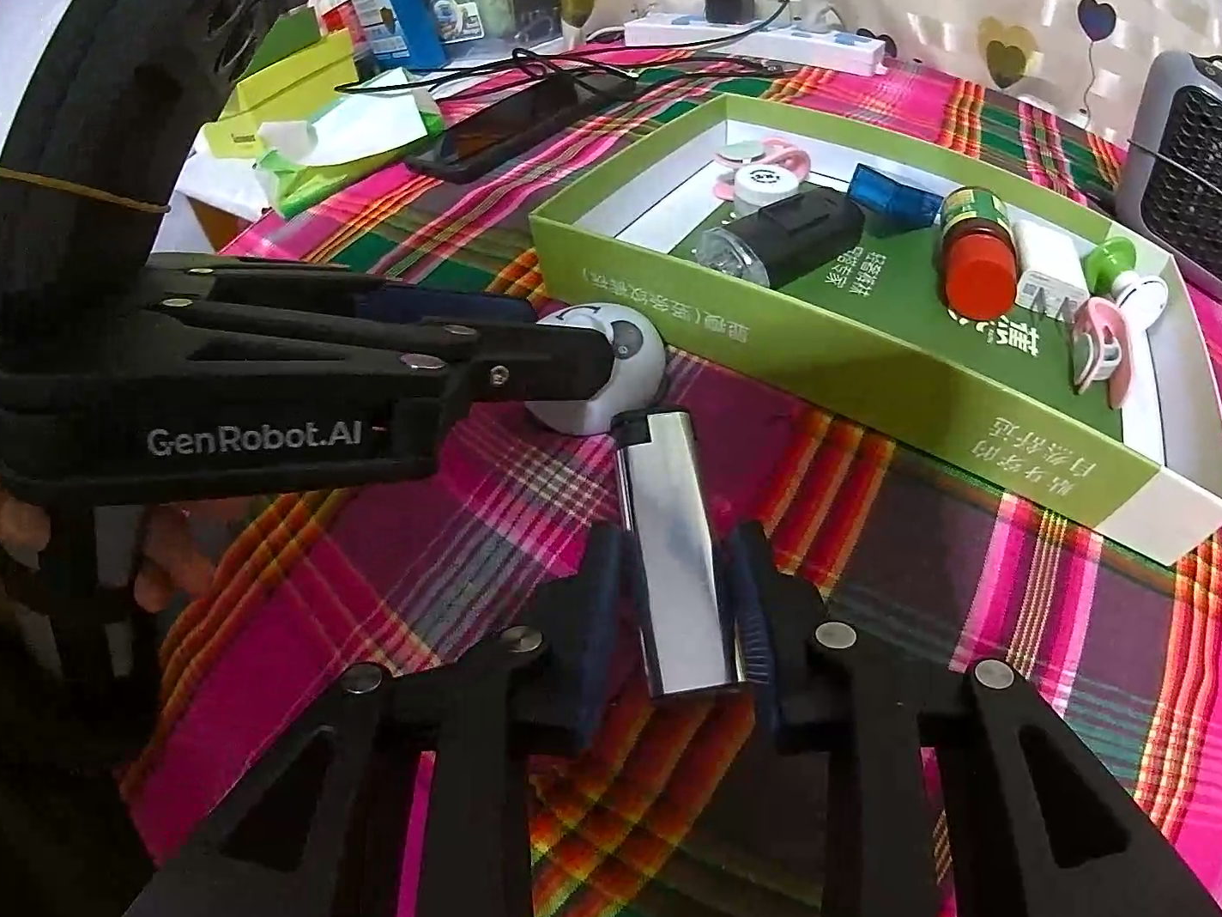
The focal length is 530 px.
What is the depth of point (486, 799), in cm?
4.6
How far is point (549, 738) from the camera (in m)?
0.06
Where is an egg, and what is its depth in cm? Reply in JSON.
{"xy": [620, 353], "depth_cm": 14.6}
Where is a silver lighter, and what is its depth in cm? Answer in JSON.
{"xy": [675, 559], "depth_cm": 11.1}
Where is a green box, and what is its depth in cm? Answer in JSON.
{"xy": [847, 379], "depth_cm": 13.6}
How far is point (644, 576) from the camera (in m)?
0.11
